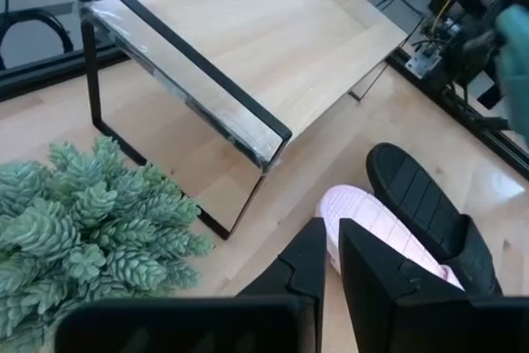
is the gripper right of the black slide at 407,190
No
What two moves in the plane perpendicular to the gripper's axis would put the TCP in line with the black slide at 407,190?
12.2 cm right, then 10.1 cm down
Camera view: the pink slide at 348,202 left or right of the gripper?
Right
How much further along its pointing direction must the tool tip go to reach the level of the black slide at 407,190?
29.3 cm
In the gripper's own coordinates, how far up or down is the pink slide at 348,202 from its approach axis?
10.3 cm down
